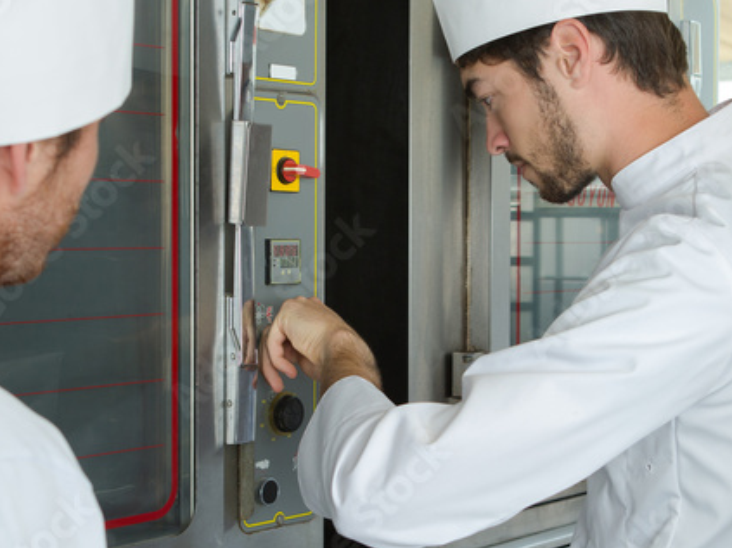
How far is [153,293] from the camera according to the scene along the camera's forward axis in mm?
1824

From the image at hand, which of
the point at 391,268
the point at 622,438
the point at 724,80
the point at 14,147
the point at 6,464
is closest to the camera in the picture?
the point at 6,464

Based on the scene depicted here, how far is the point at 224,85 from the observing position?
1.86 meters

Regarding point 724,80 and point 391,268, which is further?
point 724,80

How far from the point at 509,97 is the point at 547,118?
0.07m

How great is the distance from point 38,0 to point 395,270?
138 centimetres

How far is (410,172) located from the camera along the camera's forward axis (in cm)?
229

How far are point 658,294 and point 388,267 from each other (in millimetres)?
962

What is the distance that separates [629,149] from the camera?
64.7 inches

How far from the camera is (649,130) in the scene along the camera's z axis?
1.64 m

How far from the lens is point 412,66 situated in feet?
7.53

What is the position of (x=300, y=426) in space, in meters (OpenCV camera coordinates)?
(-0.10, 0.23, 1.97)

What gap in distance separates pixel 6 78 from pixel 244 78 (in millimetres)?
933

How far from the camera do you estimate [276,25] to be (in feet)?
6.43

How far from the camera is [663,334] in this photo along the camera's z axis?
1.39 m

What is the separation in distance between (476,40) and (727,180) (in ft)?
1.34

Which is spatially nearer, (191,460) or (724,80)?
(191,460)

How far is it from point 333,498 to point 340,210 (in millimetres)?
1001

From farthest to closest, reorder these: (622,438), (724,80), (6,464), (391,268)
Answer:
(724,80), (391,268), (622,438), (6,464)

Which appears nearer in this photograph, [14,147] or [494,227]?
[14,147]

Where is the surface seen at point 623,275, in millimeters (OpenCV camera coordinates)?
(291, 2, 1440)

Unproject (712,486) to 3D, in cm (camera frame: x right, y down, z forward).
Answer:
(40, 25, 146)

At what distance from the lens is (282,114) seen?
1990 millimetres
